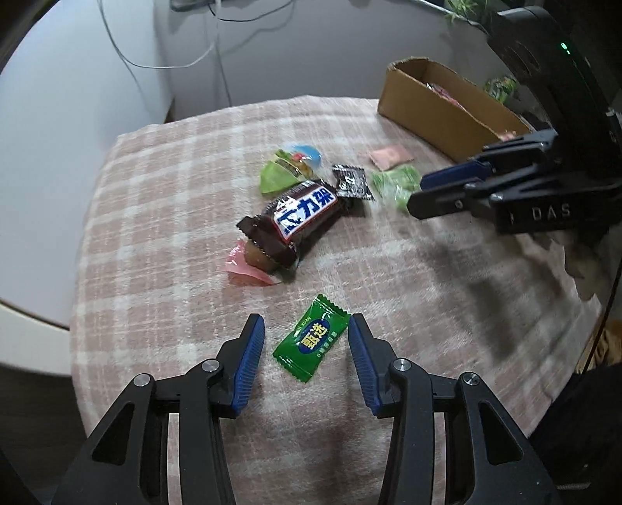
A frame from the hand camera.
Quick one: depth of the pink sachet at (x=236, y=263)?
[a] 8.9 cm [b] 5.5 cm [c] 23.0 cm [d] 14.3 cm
d
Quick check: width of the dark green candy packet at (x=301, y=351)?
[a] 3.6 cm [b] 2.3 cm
b
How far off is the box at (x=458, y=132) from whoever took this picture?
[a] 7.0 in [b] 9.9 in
a
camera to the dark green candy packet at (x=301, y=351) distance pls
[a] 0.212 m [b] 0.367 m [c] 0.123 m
c
